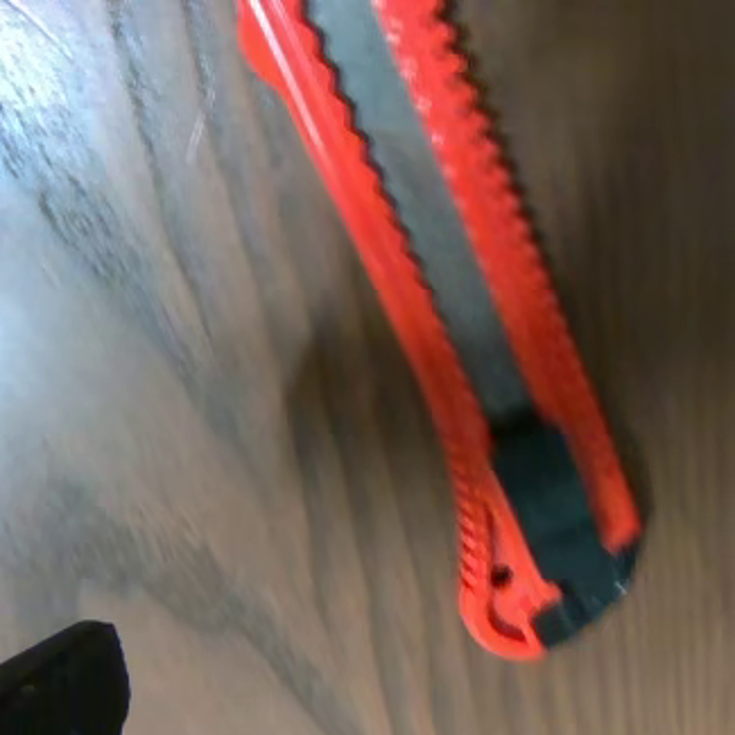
Left/right offset of the red utility knife with respect to the end effector? Measure in inches. Format: JSON Positive means right. Answer: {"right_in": -0.4}
For pointing straight at the red utility knife, is the needed shift up or down in the camera frame? Format: JSON Answer: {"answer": "up"}
how far do the fingers have to go forward to get to the red utility knife
Measure in inches. Format: JSON Answer: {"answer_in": 1.5}
